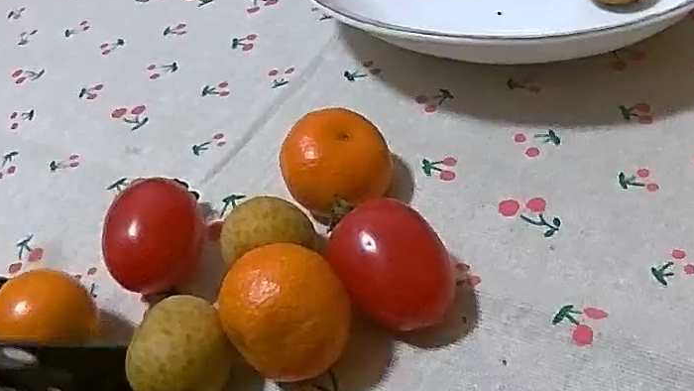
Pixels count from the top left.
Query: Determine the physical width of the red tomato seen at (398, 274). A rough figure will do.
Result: About 3 cm across.
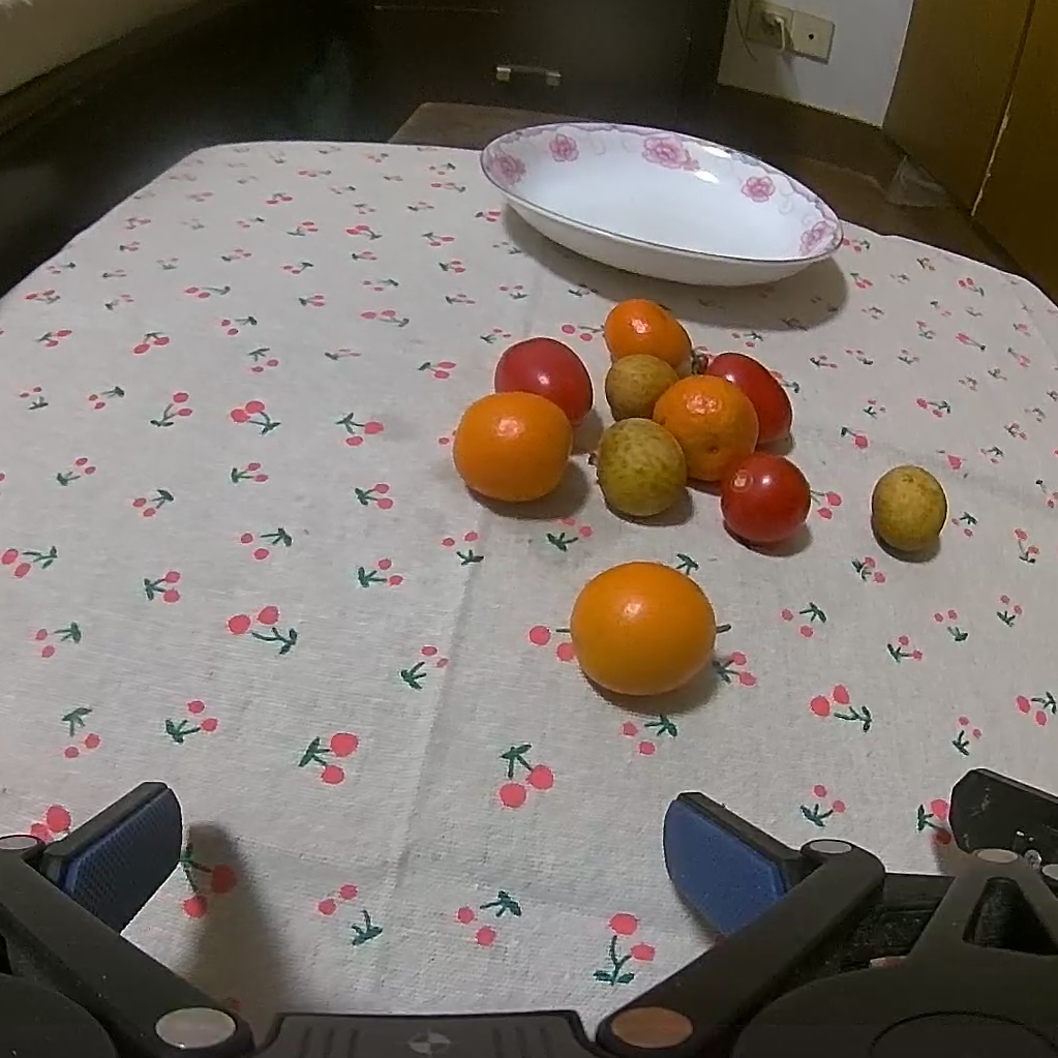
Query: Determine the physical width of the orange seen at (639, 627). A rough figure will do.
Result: About 4 cm across.
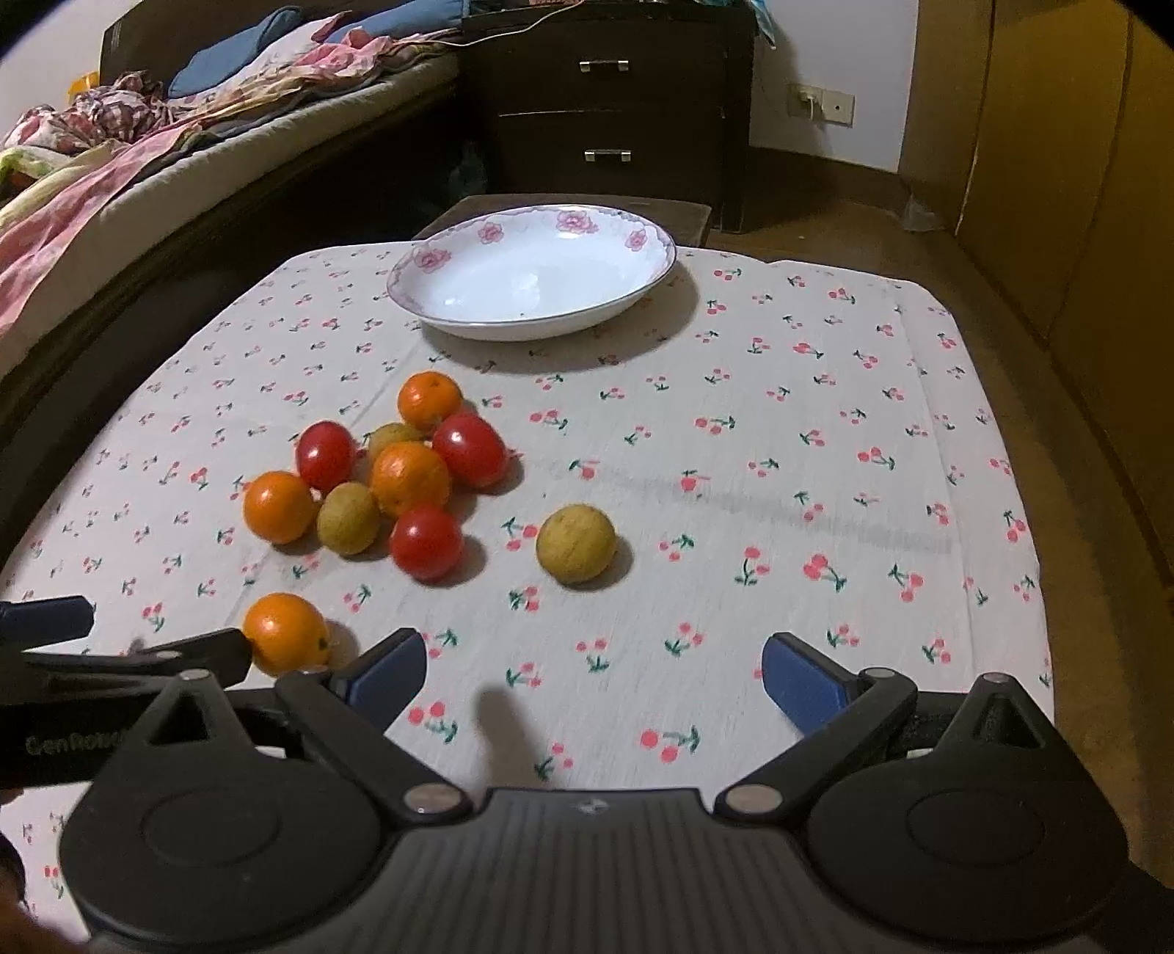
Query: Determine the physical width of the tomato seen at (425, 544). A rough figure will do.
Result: About 3 cm across.
